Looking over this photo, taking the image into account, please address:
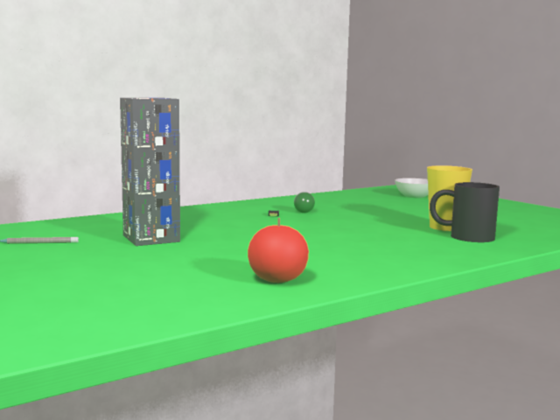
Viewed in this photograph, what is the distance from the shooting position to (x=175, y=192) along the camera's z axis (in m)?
0.96

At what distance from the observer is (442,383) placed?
2.63 m

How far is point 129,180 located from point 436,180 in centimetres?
50.0

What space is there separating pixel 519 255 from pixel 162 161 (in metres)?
0.53

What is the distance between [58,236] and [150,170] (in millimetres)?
192

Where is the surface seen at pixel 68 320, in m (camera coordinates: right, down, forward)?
(-0.211, 0.110, 0.642)

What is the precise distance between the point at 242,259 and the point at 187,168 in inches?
28.46

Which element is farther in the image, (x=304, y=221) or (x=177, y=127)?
(x=304, y=221)

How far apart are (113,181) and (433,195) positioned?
0.75 meters

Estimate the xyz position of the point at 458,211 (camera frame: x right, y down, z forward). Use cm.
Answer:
(27.9, 0.2, 102.8)

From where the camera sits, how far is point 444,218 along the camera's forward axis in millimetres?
1093

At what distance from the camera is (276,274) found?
758mm

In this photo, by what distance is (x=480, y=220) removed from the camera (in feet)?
3.32

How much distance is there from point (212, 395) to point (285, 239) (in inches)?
42.73

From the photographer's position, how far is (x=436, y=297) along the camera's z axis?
82.7cm

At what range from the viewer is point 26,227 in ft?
3.45

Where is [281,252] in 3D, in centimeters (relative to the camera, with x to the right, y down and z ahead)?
(0.1, 4.9, 75.1)

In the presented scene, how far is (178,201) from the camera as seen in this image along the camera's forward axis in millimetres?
962

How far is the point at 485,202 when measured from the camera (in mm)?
1006

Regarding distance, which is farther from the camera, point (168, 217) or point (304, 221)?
point (304, 221)
